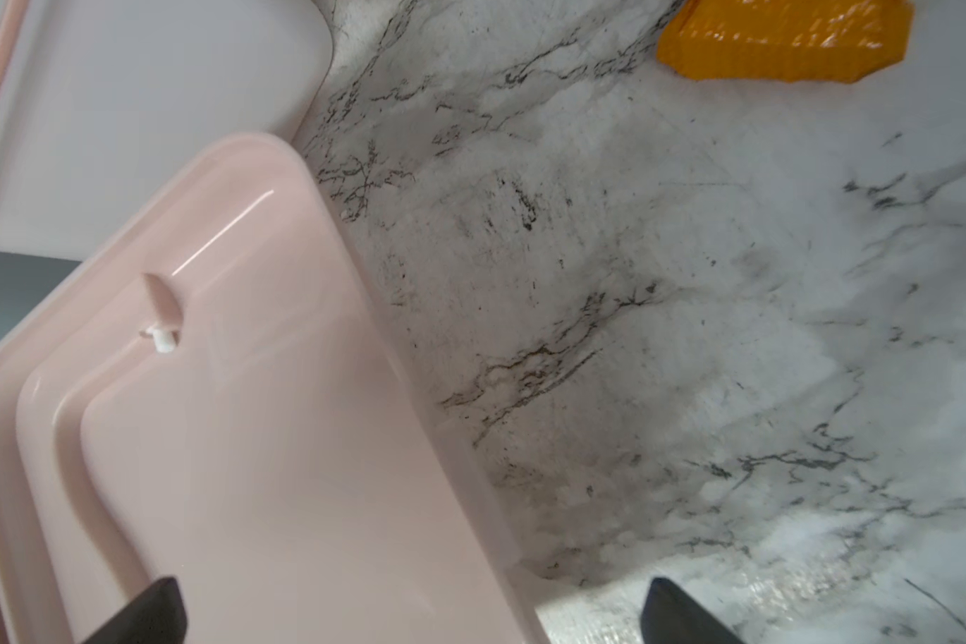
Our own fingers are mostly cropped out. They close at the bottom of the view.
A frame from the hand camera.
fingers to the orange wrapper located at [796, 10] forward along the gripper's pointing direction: 11.5 centimeters
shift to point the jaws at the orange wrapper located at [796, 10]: 11.9 centimeters to the right; 10.8 centimeters up
